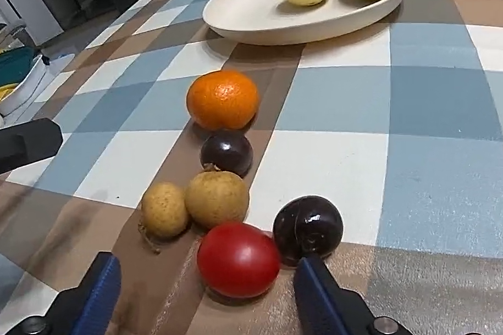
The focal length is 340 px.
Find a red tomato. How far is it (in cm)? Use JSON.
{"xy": [238, 260], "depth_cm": 11.6}
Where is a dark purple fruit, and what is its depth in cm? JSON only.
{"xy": [308, 225], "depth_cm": 11.8}
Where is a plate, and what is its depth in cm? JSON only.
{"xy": [250, 12], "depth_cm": 31.2}
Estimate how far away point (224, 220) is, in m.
0.14
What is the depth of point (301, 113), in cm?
19.0
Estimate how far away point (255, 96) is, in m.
0.19
